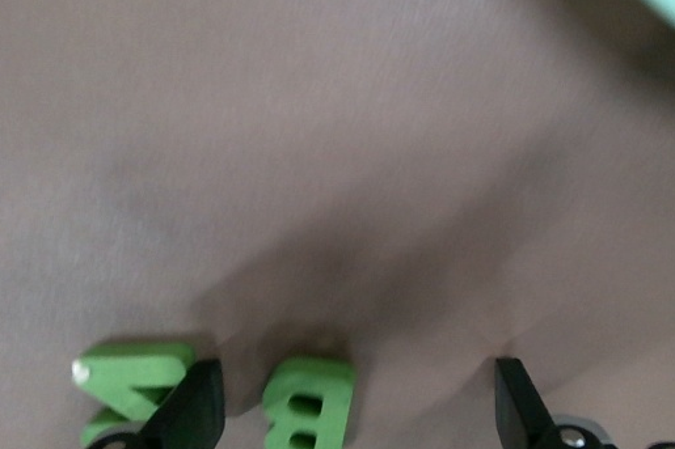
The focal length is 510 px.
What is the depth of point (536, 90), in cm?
13.4
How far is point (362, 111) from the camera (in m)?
0.135
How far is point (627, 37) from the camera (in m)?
0.131
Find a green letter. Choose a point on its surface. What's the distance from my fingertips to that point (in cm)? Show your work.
Where the fingertips would meet: at (358, 372), depth: about 16.4 cm
Green letter: at (306, 401), depth: about 14.9 cm
Forward = object depth - fingertip depth = 14.9 - 16.4 = -1.5 cm
Right of the fingertips: about -1.5 cm
Down from the fingertips: about 0.3 cm
Distance = sqrt(forward^2 + right^2 + down^2) = sqrt((-1.5)^2 + (-1.5)^2 + 0.3^2) = 2.1 cm
